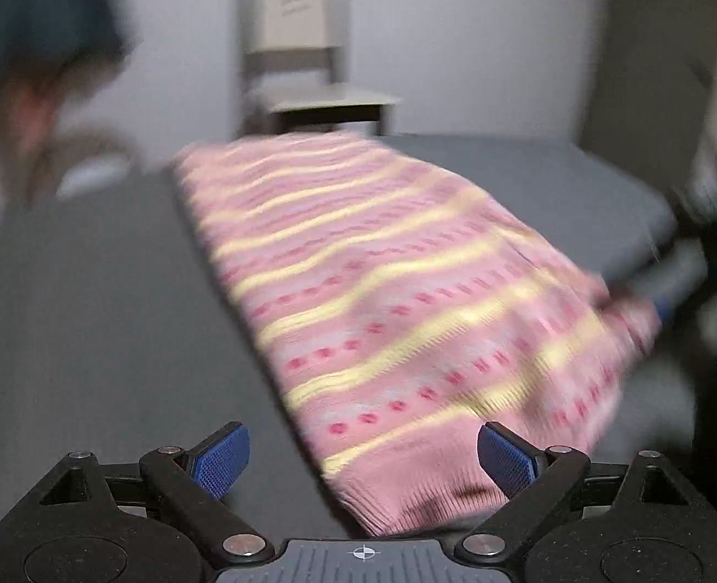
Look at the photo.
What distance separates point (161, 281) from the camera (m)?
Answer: 0.280 m.
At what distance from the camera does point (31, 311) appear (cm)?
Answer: 24.2 cm.
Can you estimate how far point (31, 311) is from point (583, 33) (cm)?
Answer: 290.4 cm.
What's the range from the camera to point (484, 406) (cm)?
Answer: 20.7 cm.
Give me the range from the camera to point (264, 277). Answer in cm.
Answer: 28.9 cm.
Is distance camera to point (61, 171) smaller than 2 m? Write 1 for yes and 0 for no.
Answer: 1
